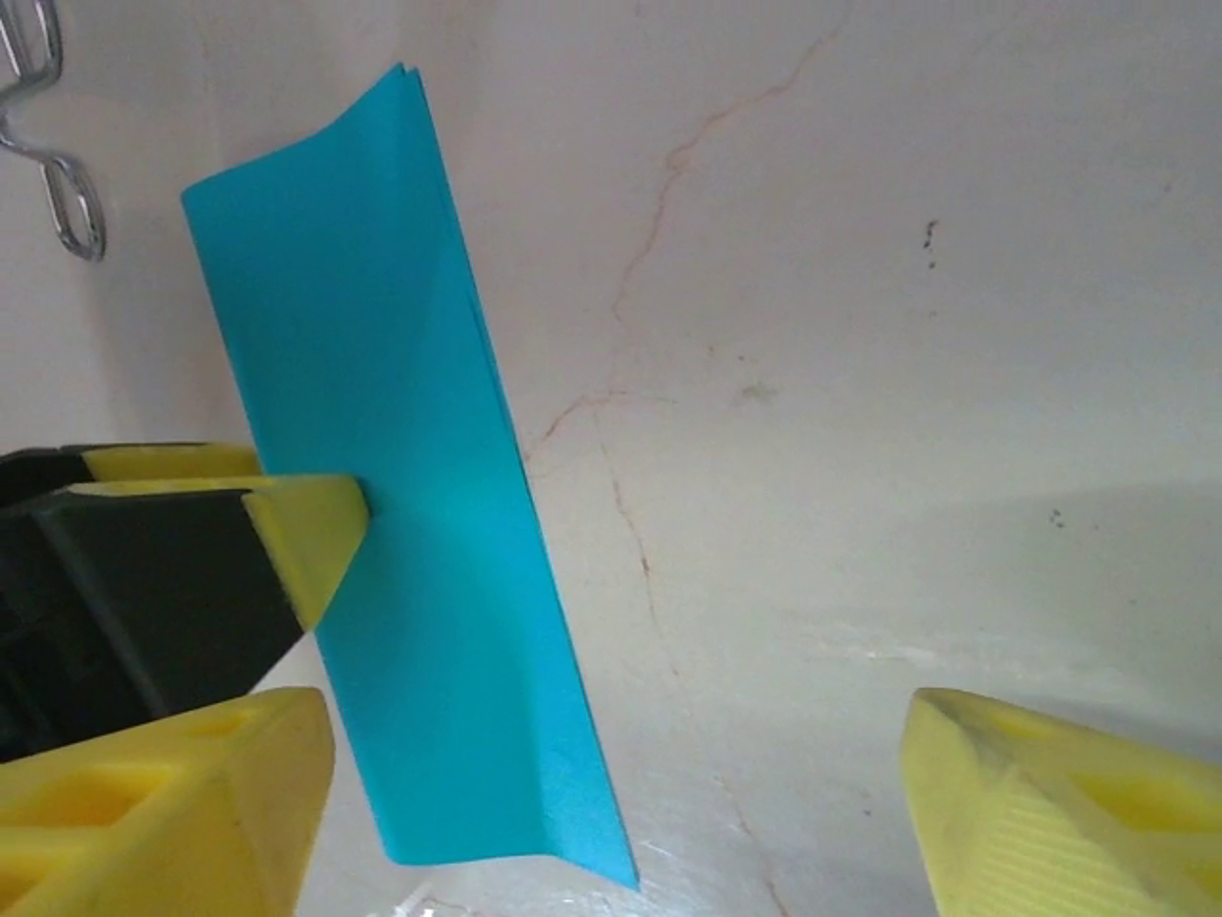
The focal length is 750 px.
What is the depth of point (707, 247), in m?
0.122
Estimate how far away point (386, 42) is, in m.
0.158
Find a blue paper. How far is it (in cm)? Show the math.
Pixel: (329, 239)
Edges: (302, 142), (495, 854)
Size in pixels = √((495 - 302)² + (854 - 142)²) = 738 px
True size ≈ 20.6 cm
Depth = focal length × true size / size in pixels = 750 × 20.6 / 738 = 20.9 cm
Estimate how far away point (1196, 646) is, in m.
0.092
